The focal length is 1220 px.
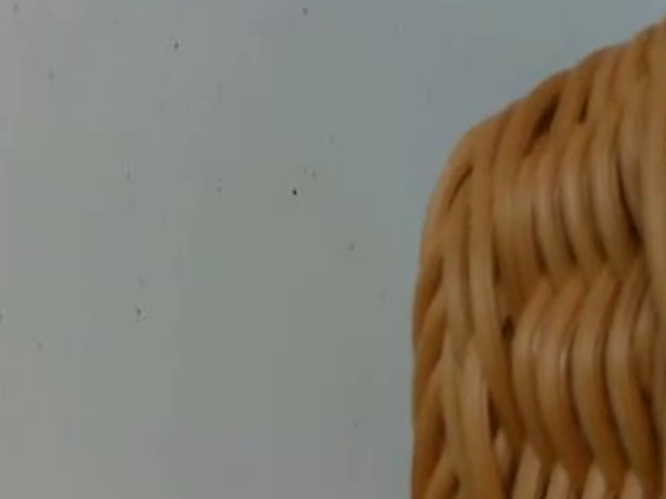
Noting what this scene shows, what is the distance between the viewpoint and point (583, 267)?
0.145 meters

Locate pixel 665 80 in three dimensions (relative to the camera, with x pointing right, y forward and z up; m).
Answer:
(0.035, 0.133, 0.018)

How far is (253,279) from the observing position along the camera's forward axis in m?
0.325

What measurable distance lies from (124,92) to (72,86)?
0.046 feet

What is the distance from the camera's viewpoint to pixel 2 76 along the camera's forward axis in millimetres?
288

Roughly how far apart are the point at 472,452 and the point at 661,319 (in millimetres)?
38

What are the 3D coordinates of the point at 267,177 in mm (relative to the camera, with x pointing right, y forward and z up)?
(-18, 330, 19)

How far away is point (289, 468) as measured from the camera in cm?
32.8

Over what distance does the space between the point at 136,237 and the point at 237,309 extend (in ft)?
0.114

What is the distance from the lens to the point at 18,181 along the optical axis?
11.32 inches

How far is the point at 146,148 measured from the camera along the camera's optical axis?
1.014ft

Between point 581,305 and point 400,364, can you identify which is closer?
point 581,305

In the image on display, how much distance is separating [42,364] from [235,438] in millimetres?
58

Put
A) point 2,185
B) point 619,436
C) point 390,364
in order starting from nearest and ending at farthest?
point 619,436
point 2,185
point 390,364

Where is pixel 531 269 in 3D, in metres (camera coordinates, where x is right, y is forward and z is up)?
(0.025, 0.153, -0.003)

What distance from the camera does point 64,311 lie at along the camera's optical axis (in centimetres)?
29.2

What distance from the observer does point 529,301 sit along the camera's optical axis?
0.151m

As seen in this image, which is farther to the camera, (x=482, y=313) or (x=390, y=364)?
(x=390, y=364)

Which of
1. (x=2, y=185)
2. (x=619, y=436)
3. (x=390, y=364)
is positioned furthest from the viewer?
(x=390, y=364)

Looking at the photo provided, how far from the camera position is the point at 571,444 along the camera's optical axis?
0.142m

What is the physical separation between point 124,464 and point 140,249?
5.4 cm

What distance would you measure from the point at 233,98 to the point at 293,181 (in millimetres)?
28

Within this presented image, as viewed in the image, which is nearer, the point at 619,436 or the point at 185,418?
the point at 619,436
